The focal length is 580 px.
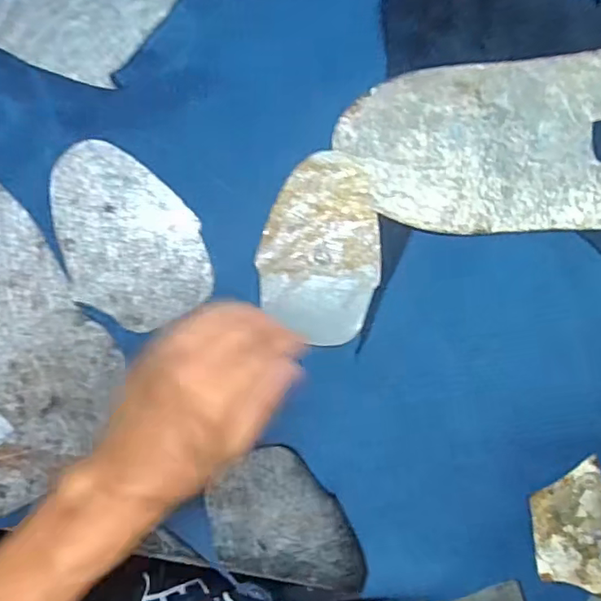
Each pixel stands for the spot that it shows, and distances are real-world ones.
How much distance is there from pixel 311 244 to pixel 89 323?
17.9 cm

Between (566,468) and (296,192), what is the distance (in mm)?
316

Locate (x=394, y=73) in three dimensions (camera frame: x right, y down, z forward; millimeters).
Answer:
(76, -182, 467)

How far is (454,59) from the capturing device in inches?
18.52

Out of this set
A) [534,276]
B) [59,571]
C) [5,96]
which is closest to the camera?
[59,571]

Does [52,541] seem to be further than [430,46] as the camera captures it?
No

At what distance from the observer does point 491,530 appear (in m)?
0.464

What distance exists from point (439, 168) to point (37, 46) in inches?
12.69

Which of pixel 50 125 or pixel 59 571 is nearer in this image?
pixel 59 571

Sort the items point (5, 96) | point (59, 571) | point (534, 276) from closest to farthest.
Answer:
point (59, 571) < point (5, 96) < point (534, 276)

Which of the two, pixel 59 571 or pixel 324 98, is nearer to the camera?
pixel 59 571

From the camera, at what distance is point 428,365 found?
1.515ft

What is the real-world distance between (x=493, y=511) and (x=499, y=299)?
17.1 centimetres

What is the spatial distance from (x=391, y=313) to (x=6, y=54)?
350 mm

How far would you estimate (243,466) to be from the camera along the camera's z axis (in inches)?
17.87

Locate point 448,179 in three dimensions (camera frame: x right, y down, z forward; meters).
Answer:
(0.120, -0.098, 0.470)

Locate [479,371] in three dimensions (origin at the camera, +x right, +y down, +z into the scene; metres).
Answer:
(0.144, 0.057, 0.465)

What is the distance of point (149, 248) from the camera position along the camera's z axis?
450 millimetres

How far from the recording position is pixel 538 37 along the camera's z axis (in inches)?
19.03

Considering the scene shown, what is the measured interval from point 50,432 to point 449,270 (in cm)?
33.1

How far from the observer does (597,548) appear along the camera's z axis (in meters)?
0.472

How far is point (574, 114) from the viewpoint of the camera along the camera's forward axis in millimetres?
484

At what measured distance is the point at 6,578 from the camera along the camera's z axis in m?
0.304
